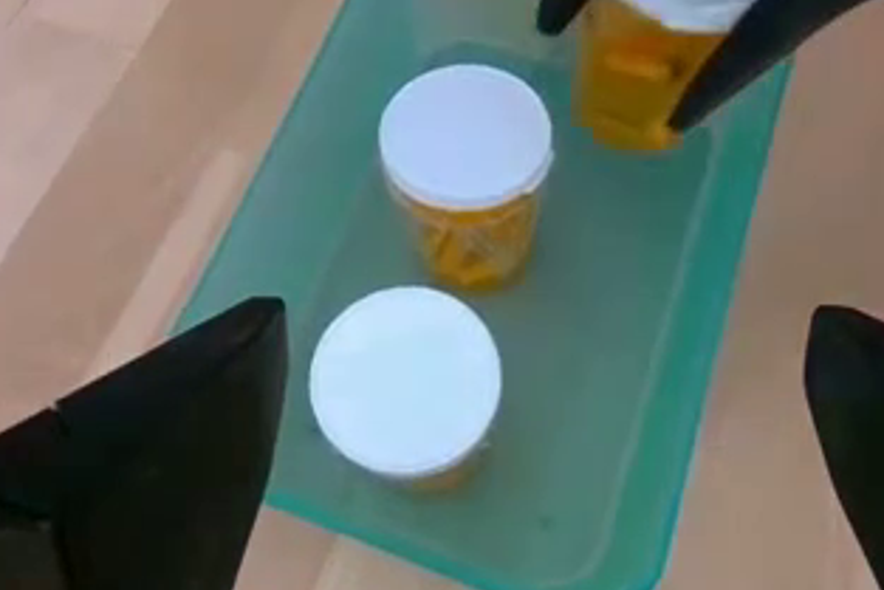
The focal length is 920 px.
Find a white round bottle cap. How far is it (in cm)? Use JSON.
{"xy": [405, 376], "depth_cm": 21.6}
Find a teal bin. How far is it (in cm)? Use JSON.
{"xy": [549, 534], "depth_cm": 26.5}
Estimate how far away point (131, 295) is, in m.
0.299
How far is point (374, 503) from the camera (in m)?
0.269
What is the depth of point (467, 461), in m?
0.216
